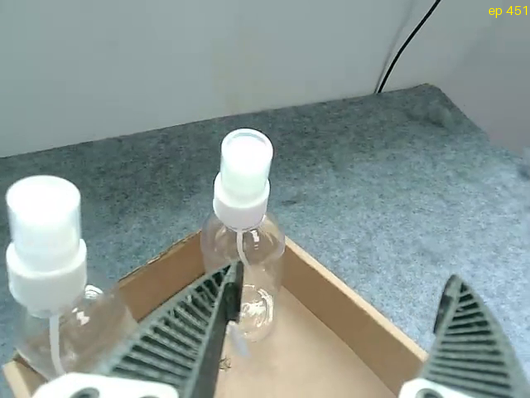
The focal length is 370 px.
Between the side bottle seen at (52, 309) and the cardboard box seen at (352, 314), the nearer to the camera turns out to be the side bottle.
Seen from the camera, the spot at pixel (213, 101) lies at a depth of 380 mm.
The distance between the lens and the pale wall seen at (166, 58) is 331 mm.
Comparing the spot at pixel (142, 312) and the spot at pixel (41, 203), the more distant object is the spot at pixel (142, 312).
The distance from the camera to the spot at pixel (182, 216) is 302 mm.
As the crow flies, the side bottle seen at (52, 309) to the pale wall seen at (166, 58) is 260 mm.
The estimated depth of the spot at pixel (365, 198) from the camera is 331 mm.
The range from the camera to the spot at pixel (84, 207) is 299 mm.
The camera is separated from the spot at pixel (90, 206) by 300 mm.
